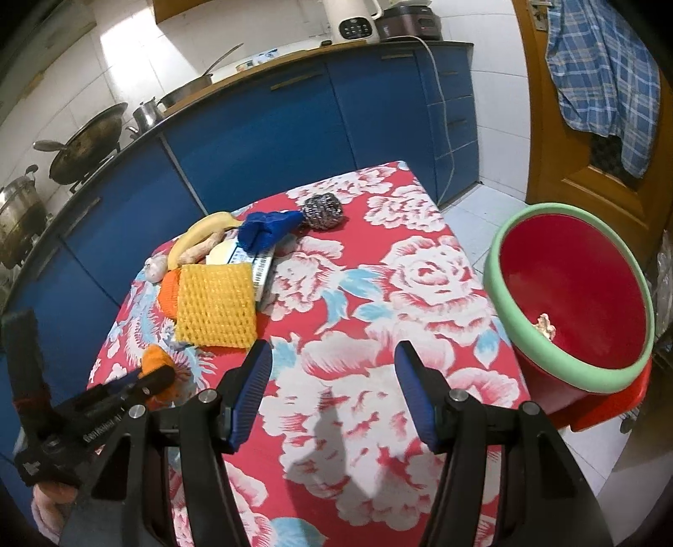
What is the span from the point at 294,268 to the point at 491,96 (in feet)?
4.028

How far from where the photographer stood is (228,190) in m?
0.600

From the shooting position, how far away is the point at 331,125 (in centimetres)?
64.9

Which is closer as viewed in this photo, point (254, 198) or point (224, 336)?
point (224, 336)

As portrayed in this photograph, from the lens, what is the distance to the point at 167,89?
65.8cm

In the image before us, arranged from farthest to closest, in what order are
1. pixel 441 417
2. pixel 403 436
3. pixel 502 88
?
pixel 502 88, pixel 403 436, pixel 441 417

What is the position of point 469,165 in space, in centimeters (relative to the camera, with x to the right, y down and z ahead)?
(67.2, -56.5, 107.3)

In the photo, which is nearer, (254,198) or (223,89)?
(223,89)

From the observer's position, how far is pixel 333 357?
193mm

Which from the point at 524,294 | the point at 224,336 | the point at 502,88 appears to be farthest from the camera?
the point at 502,88

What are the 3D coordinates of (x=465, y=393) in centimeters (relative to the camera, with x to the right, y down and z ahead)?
(4.4, 3.9, 7.3)

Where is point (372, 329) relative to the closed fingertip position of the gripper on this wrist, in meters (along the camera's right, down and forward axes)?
(0.029, 0.004, 0.072)

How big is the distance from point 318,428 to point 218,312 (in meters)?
0.131

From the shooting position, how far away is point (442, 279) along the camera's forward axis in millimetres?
213

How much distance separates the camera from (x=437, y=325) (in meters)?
0.185

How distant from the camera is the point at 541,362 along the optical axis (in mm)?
147

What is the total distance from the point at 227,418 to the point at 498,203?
1366 mm

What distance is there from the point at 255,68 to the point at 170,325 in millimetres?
584

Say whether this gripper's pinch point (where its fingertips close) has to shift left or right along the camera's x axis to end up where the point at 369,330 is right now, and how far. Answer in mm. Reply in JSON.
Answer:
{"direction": "right", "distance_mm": 26}

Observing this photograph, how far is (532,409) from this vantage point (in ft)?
0.195

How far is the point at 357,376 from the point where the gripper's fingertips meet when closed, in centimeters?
6.1

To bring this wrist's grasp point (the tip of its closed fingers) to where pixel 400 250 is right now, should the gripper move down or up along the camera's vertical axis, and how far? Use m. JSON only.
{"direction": "up", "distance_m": 0.064}

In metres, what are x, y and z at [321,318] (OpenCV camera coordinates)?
(-0.012, 0.035, 0.223)

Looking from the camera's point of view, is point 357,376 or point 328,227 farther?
point 328,227

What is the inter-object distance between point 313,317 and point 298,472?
13.1 centimetres

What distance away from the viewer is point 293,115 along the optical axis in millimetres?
580

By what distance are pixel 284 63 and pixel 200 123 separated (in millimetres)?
255
